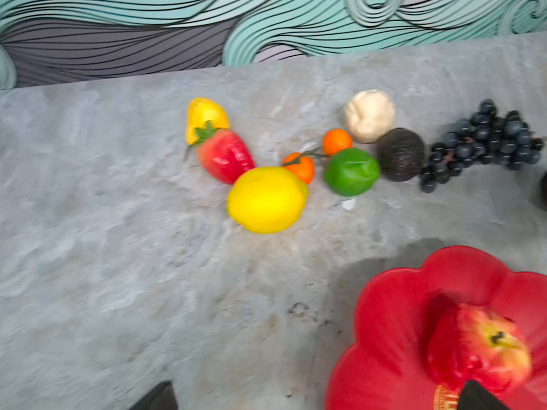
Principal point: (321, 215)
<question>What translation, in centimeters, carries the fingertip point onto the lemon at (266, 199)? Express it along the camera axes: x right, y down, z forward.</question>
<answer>(-5.1, -7.6, 20.8)</answer>
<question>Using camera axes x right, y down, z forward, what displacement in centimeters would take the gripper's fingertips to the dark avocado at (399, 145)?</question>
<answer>(9.8, -13.9, 25.0)</answer>
